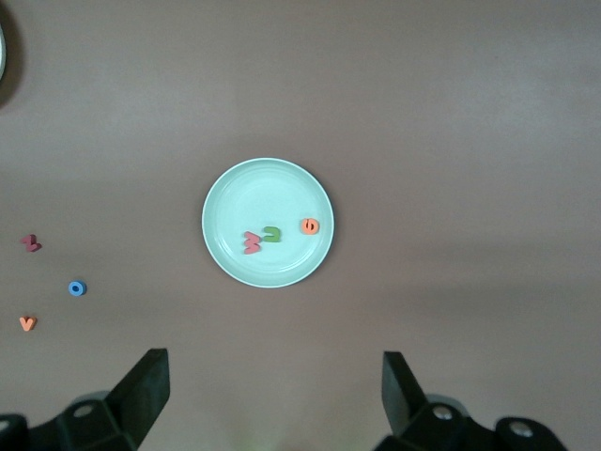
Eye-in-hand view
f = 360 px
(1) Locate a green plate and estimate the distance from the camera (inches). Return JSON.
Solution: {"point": [267, 187], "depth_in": 21.8}
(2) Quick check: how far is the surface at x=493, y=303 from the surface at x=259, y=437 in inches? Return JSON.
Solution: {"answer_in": 18.3}
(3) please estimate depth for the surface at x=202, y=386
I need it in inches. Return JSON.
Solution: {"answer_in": 24.9}
